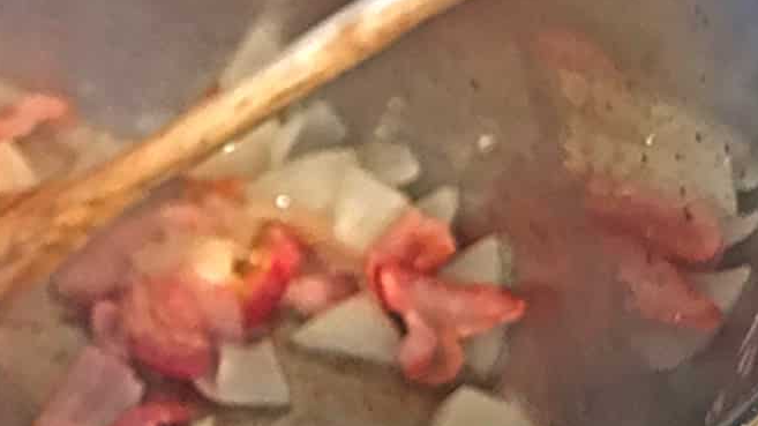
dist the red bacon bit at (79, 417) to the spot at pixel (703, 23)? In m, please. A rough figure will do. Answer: 0.13 m
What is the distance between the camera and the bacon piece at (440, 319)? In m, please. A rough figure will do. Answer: 0.47 m
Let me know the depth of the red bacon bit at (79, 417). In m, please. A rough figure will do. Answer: 0.46 m
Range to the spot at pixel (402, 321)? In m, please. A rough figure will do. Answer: 0.47 m
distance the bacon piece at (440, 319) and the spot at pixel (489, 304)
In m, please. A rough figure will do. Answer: 0.01 m
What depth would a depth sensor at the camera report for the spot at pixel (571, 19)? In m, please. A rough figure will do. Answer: 0.45 m
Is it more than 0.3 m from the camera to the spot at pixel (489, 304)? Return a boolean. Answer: true
